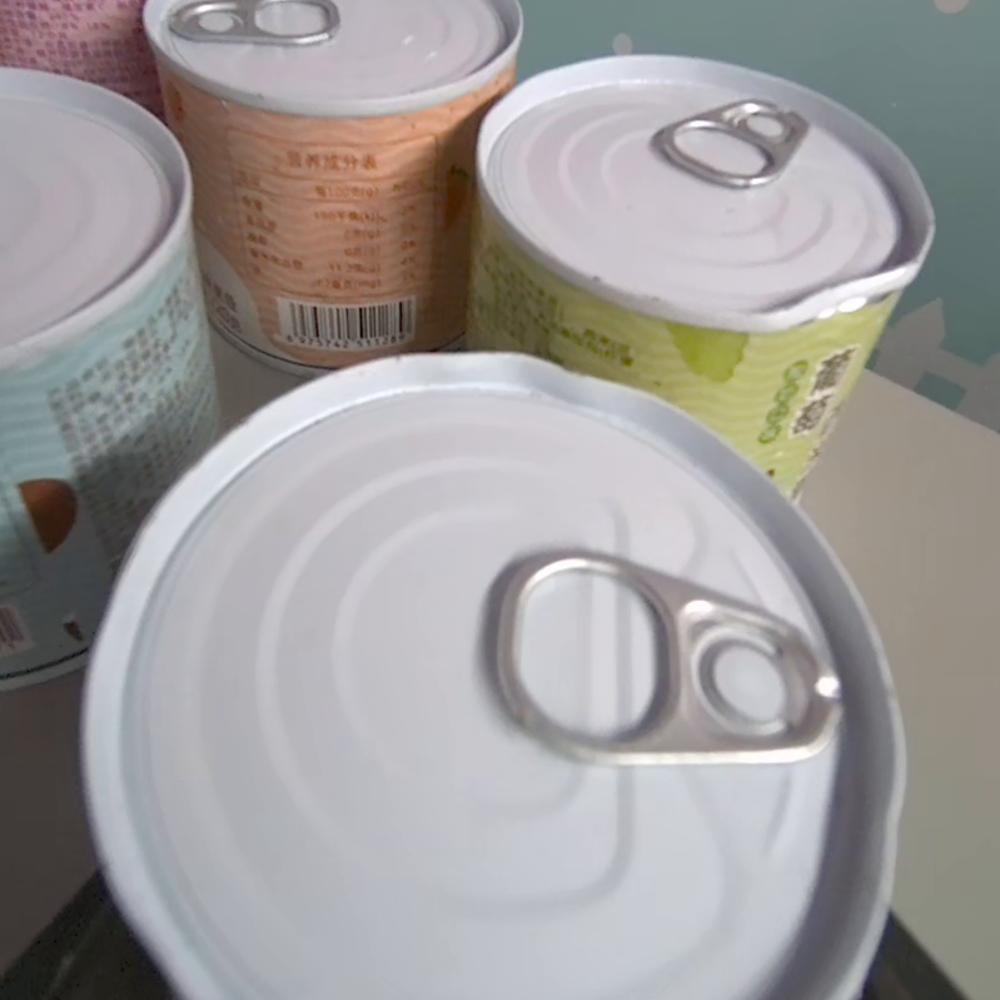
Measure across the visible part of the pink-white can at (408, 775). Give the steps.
Real span ≈ 7.0 cm
Edge pixels: (83, 775), (903, 775)
Apparent span = 903 − 83 = 820 px
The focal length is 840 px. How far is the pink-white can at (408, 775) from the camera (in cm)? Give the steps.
Distance from the camera = focal length × real span ÷ apparent span = 840 × 7.0 ÷ 820 = 7.2 cm
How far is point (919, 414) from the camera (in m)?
0.20
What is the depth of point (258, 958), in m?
0.06
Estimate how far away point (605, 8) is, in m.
0.58
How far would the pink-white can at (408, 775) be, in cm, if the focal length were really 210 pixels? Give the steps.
Distance from the camera = focal length × real span ÷ apparent span = 210 × 7.0 ÷ 820 = 1.8 cm
